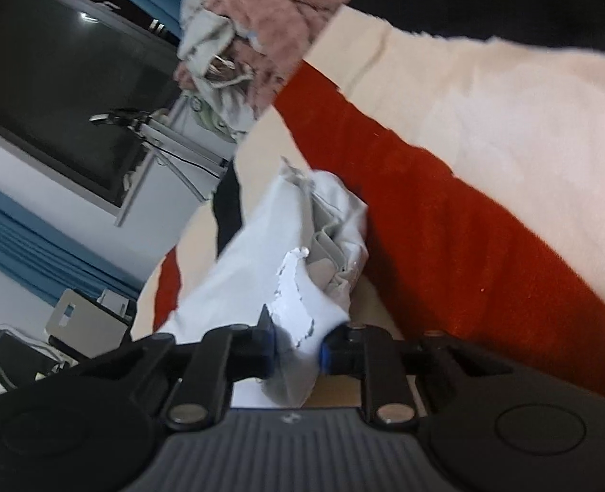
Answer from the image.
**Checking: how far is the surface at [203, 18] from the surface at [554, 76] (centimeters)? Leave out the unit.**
118.4

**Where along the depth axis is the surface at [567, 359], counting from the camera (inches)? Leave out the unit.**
3.7

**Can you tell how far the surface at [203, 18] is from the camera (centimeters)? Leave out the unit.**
99.2

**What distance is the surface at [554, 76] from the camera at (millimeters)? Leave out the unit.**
148

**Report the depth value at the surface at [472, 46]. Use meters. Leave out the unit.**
0.230

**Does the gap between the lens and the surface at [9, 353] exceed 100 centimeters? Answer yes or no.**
yes

